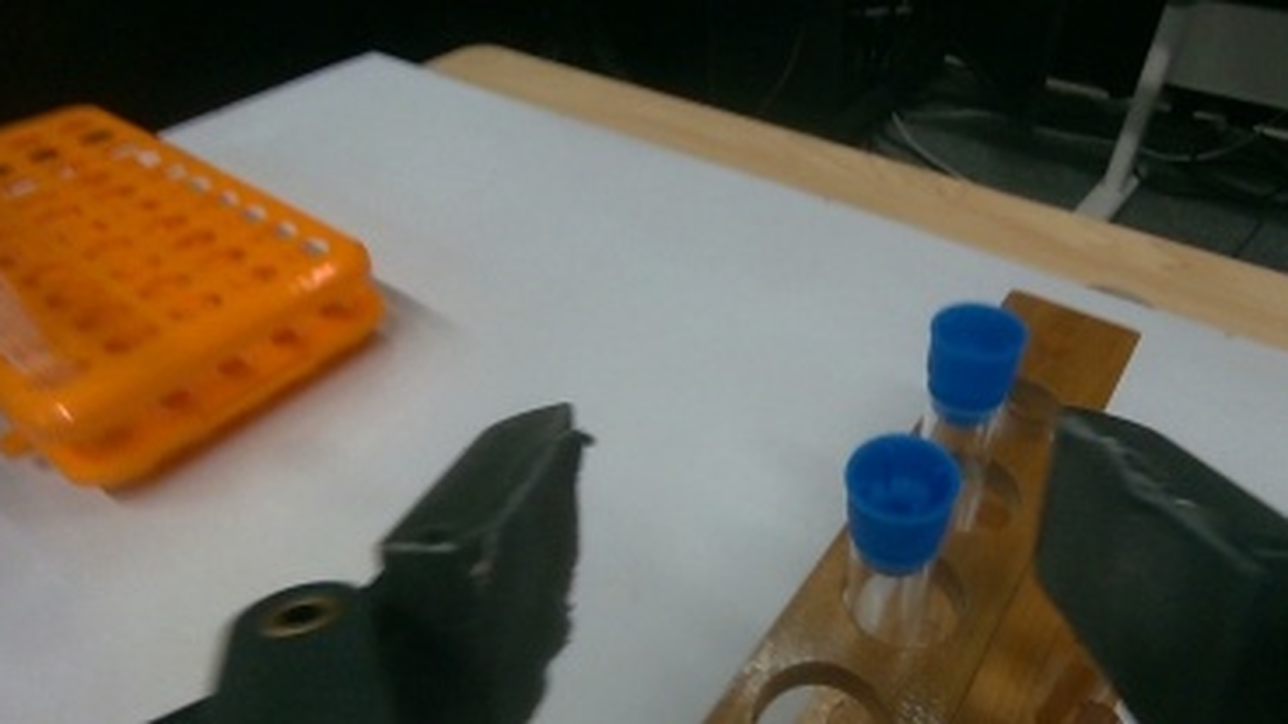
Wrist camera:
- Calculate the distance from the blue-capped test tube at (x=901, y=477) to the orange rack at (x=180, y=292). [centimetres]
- 29.2 cm
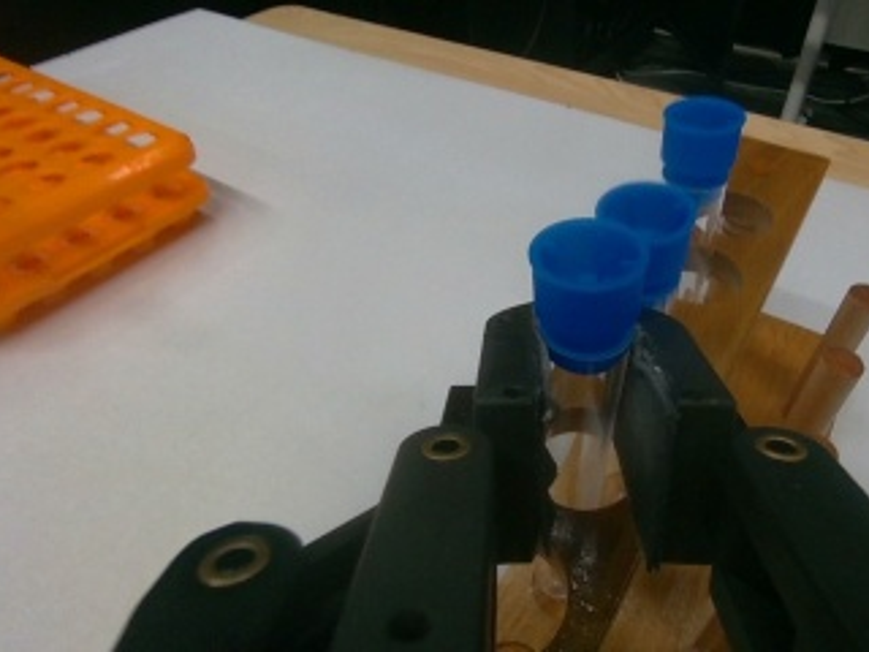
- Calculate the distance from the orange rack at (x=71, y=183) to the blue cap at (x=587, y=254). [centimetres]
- 27.4 cm
